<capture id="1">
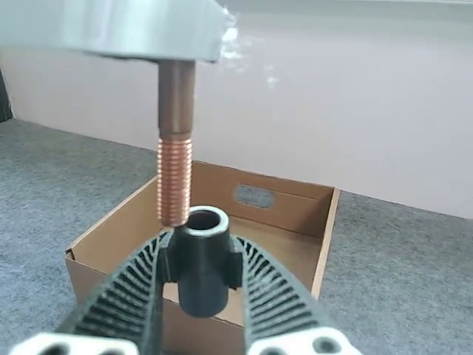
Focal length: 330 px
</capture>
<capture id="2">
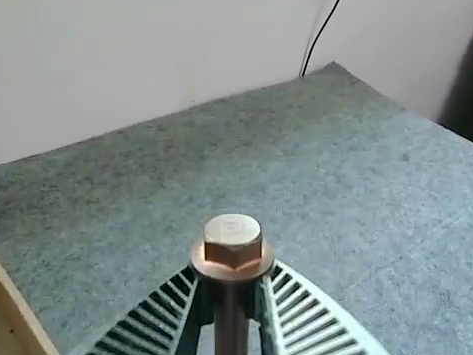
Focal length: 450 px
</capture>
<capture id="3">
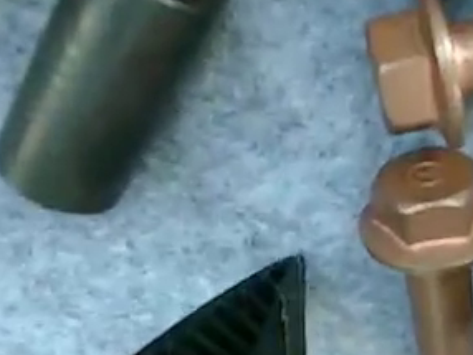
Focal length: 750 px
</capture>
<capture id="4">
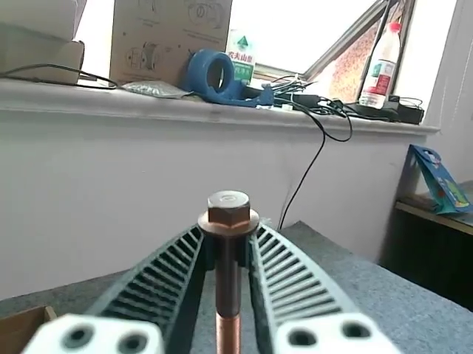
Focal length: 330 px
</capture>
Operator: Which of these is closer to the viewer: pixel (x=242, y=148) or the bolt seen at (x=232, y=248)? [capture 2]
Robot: The bolt seen at (x=232, y=248), it seems.
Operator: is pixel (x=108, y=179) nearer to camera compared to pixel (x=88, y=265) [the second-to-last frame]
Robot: Yes.
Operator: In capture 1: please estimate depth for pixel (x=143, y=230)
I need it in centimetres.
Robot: Maybe 34.7 centimetres.
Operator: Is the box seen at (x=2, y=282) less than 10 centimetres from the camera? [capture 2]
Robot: No.
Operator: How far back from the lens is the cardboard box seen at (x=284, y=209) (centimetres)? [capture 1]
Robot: Close to 38.8 centimetres.
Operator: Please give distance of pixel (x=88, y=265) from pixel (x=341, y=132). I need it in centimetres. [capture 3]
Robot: roughly 4.7 centimetres
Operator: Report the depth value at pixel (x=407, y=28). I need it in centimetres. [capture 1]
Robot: That's 36.7 centimetres.
